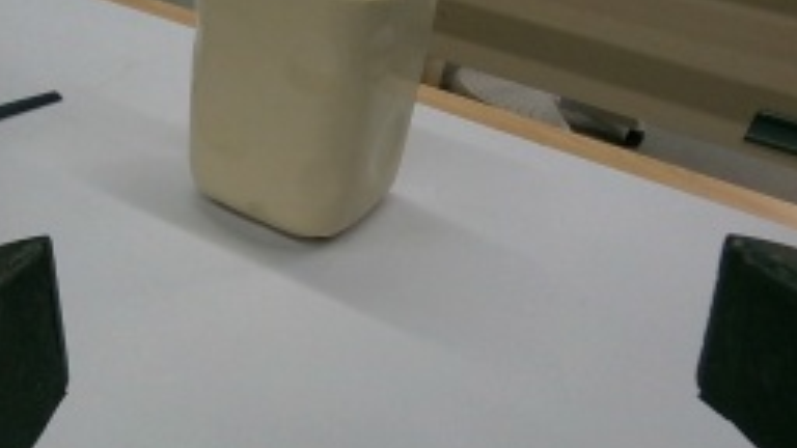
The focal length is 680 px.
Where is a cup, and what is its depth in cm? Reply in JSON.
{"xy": [312, 4], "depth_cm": 23.4}
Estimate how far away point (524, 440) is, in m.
0.212
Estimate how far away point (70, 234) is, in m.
0.271
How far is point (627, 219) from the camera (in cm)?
35.1
